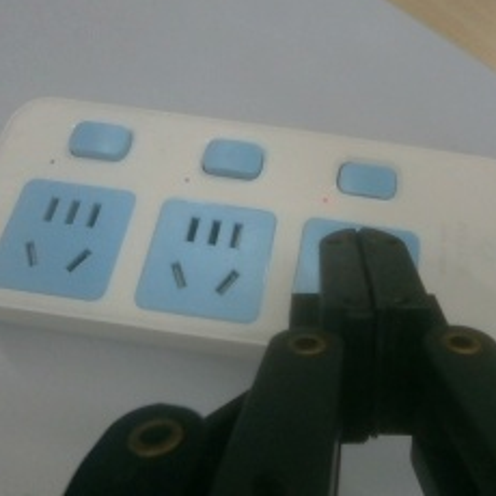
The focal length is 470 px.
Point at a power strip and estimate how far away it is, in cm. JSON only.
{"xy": [147, 218], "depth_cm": 13.7}
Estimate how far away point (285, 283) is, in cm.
13.2
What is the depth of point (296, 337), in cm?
7.5
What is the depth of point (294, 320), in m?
0.087
